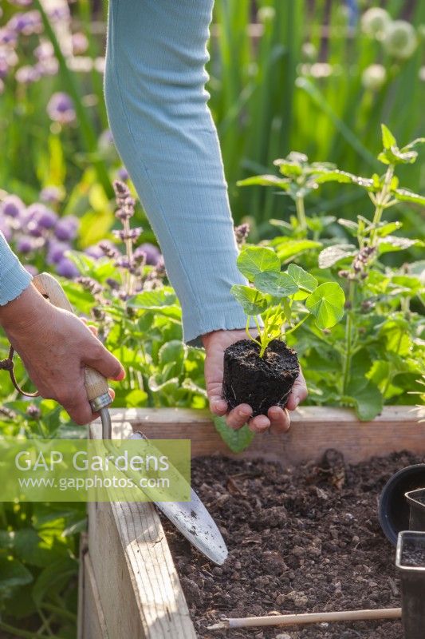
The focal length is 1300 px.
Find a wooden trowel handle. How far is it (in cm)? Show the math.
Position in the image: (90, 374)
Endpoints: (44, 273), (104, 406)
Apparent size = √((104 - 44)² + (406 - 273)²) = 146 px
Actual size ≈ 12.4 cm
Distance = focal length · actual size / apparent size = 1300 · 12.4 / 146 = 110.4 cm
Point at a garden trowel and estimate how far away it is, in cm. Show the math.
Position in the image: (174, 510)
Endpoints: (33, 280), (219, 563)
Apparent size = √((219 - 33)² + (563 - 280)²) = 339 px
Actual size ≈ 28.5 cm
Distance = focal length · actual size / apparent size = 1300 · 28.5 / 339 = 109.3 cm
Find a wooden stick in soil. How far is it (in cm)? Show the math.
Position in the image: (308, 617)
Endpoints: (207, 627), (400, 613)
Apparent size = √((400 - 207)² + (627 - 613)²) = 194 px
Actual size ≈ 14.7 cm
Distance = focal length · actual size / apparent size = 1300 · 14.7 / 194 = 98.5 cm
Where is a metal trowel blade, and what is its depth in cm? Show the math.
Position in the image: (193, 522)
Endpoints: (129, 438), (223, 562)
Apparent size = √((223 - 129)² + (562 - 438)²) = 156 px
Actual size ≈ 13.0 cm
Distance = focal length · actual size / apparent size = 1300 · 13.0 / 156 = 108.3 cm
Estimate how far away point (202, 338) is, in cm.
120.3
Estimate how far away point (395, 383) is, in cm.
135.8
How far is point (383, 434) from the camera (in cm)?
127.1
